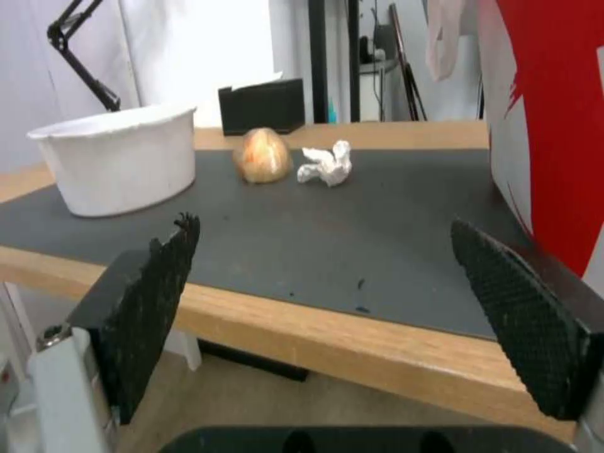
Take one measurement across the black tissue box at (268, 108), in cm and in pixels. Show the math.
True span ~ 23.6 cm
Edge pixels: (221, 114), (303, 104)
Span in pixels = sqrt((303 - 221)**2 + (114 - 104)**2) = 83 px
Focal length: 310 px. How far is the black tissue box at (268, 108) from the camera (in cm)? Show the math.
Depth = focal length * true span / span in pixels = 310 * 23.6 / 83 = 88.1 cm
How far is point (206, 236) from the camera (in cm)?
36.0
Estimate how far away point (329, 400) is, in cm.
114.5
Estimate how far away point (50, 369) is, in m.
0.065
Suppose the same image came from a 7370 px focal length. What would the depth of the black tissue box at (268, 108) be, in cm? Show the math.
Depth = focal length * true span / span in pixels = 7370 * 23.6 / 83 = 2095.6 cm
